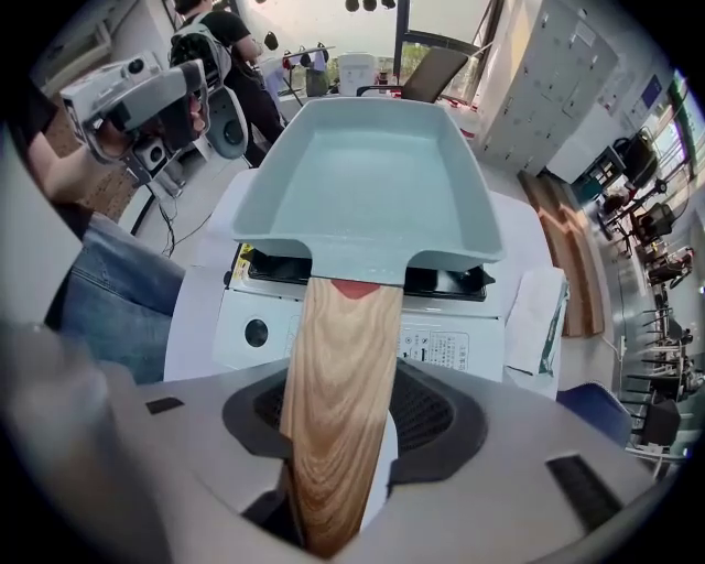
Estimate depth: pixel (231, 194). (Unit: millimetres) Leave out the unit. 288
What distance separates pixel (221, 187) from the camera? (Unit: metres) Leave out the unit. 1.500
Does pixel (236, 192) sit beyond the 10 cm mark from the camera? Yes
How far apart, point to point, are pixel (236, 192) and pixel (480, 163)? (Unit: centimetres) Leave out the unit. 210.6
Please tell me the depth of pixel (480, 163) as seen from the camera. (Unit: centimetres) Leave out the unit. 128.4
